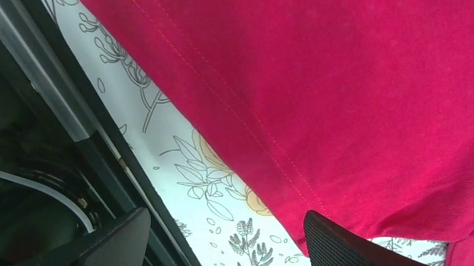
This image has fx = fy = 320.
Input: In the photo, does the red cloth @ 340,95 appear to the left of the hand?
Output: No.
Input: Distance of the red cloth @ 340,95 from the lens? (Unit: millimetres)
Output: ~138 mm.
